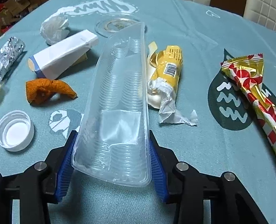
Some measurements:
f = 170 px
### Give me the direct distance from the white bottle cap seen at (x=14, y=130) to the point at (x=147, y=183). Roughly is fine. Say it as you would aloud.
thirteen centimetres

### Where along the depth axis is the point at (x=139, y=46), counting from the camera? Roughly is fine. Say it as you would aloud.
twenty centimetres

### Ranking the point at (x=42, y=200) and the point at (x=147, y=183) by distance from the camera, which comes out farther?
the point at (x=147, y=183)

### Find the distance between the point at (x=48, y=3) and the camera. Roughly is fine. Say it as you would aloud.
thirty-four centimetres

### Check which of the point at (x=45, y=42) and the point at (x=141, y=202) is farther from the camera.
the point at (x=45, y=42)

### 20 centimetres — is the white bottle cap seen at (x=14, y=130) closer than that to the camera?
yes

